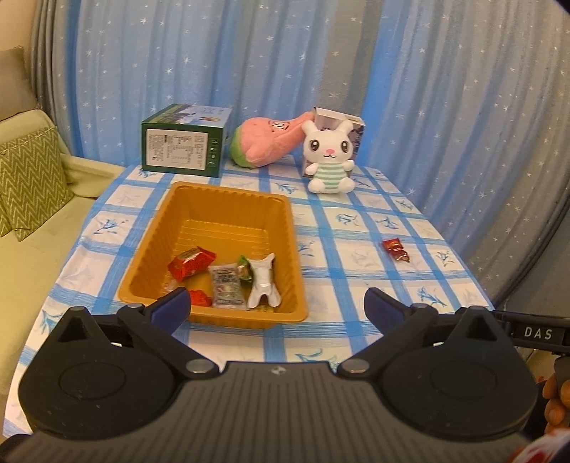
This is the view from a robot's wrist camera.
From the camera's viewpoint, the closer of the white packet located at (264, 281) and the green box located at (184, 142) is the white packet.
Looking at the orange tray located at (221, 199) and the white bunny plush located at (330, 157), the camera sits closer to the orange tray.
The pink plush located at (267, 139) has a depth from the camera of 25.8 inches.
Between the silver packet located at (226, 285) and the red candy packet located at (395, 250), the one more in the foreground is the silver packet.
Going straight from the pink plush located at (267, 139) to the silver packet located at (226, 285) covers 17.0 inches.
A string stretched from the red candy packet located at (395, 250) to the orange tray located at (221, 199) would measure 14.0 inches.
